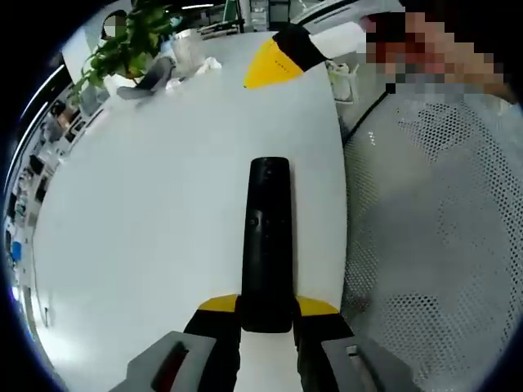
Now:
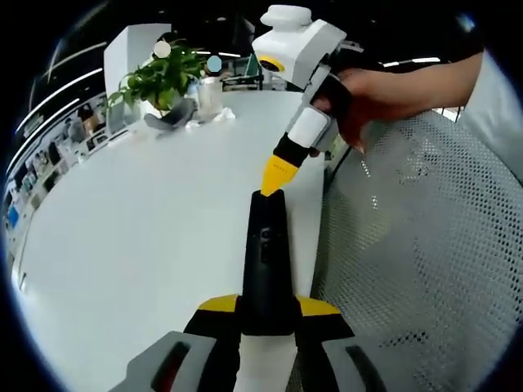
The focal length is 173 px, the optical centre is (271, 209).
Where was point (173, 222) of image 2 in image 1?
[178, 211]
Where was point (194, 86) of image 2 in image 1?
[167, 43]
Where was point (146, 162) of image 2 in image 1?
[130, 140]
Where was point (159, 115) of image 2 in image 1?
[134, 84]
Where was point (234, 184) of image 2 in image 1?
[239, 150]
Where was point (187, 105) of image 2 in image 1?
[163, 65]
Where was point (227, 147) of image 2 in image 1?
[219, 102]
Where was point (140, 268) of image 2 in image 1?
[158, 275]
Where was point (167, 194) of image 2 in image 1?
[162, 176]
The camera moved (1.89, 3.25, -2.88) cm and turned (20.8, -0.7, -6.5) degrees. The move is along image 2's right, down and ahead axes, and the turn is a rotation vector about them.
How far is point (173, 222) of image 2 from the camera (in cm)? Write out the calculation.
Same point in image 1: (178, 211)
Lens distortion: too large to triangulate
Estimated depth ~ 17.7 cm
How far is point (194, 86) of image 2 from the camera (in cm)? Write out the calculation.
Same point in image 1: (167, 43)
Lens distortion: too large to triangulate
Estimated depth ~ 42.1 cm
